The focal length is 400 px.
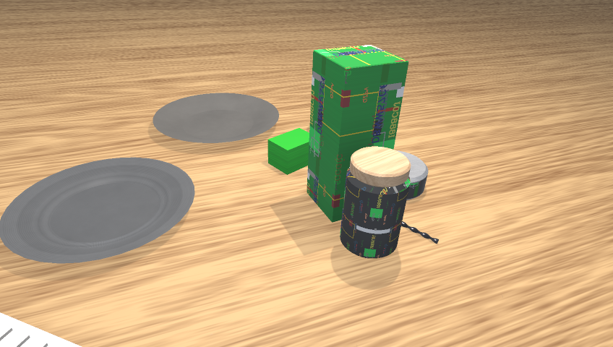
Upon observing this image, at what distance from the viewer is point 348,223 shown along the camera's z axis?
0.422 meters

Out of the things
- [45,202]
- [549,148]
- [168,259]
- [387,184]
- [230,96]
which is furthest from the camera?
[230,96]

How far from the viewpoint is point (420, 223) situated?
19.33 inches

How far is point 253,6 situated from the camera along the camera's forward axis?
175.2 centimetres

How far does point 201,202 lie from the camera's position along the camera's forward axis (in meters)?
0.509

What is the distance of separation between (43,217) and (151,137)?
0.753 feet

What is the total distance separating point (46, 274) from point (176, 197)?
156 millimetres

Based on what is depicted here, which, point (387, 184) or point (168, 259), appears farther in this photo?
point (168, 259)

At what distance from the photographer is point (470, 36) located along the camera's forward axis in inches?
55.01

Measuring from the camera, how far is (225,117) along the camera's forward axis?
0.726 m

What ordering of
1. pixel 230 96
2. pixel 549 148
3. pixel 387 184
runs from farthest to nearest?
pixel 230 96 → pixel 549 148 → pixel 387 184

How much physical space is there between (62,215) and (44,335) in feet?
0.600

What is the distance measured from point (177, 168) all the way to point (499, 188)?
45.3cm

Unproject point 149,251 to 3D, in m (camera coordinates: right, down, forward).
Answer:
(-0.170, 0.084, 0.431)

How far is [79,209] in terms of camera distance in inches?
18.98

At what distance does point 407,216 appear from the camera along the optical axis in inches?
19.73

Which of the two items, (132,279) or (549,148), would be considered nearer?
(132,279)

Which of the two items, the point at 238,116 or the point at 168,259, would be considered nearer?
the point at 168,259

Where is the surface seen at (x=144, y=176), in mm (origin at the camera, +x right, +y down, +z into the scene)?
(-219, 4, 540)

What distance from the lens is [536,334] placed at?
1.180ft

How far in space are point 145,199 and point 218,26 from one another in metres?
1.039

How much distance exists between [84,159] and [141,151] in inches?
3.12

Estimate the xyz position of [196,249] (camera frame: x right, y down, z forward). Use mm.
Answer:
(-121, 83, 437)
